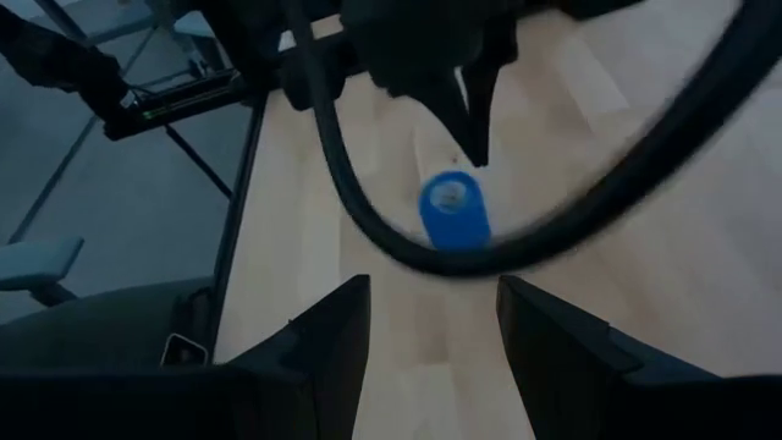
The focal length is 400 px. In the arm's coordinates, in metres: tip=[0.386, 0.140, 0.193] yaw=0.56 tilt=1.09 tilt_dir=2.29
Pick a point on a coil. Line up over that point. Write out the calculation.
Coil: at (455, 210)
Where the gripper would land: below the picture
Gap right in the picture: about -0.002 m
Gap up in the picture: about 0.142 m
Picture right, in the arm's axes = (cos(yaw), sin(yaw)) = (cos(0.56), sin(0.56)) = (0.847, 0.531)
Picture up, in the arm's axes = (-sin(yaw), cos(yaw)) = (-0.531, 0.847)
Move = gap right * picture right + gap up * picture up = -0.002 * (0.847, 0.531) + 0.142 * (-0.531, 0.847) = (-0.077, 0.119) m
Goal = tip + move = (0.386, 0.140) + (-0.077, 0.119) = (0.309, 0.259) m
Distance to move = sqrt((-0.077)^2 + 0.119^2) = 0.142 m
Already lined up (within 0.02 m)? 0.142 >= 0.02, so no
